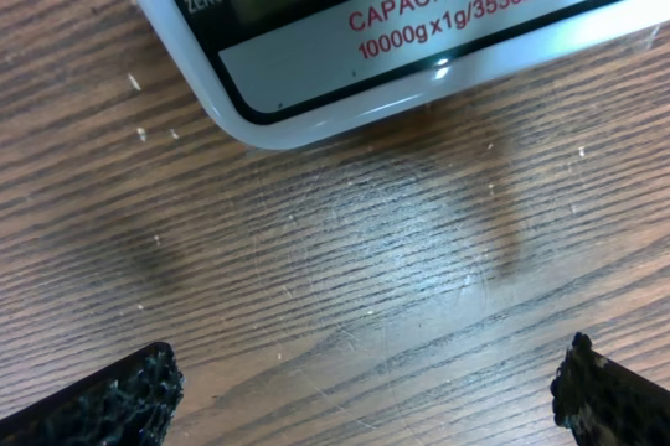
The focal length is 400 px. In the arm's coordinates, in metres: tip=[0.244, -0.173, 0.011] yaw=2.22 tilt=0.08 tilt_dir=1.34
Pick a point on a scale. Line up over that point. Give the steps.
Scale: at (302, 68)
Where the gripper would land: (369, 302)
Offset right in the image ≈ -0.012 m
Offset up in the image ≈ 0.065 m
Image right, in the arm's axes = (cos(yaw), sin(yaw)) = (cos(2.22), sin(2.22)) = (-0.605, 0.797)
Image up, in the arm's axes = (-sin(yaw), cos(yaw)) = (-0.797, -0.605)
Move = offset right · image right + offset up · image up = -0.012 · (-0.605, 0.797) + 0.065 · (-0.797, -0.605) = (-0.045, -0.049) m
New position = tip + move = (0.244, -0.173) + (-0.045, -0.049) = (0.199, -0.222) m
Distance to move = √((-0.045)² + (-0.049)²) = 0.067 m
Lined up before moving (within 0.02 m)? 0.067 ≥ 0.02, so no
